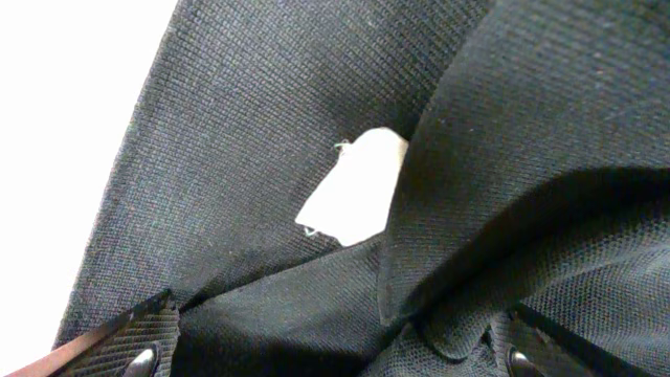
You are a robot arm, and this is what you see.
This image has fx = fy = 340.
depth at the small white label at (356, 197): 8.3 centimeters.
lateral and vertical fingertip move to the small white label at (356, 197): Right: 0.6 centimeters, up: 3.4 centimeters.
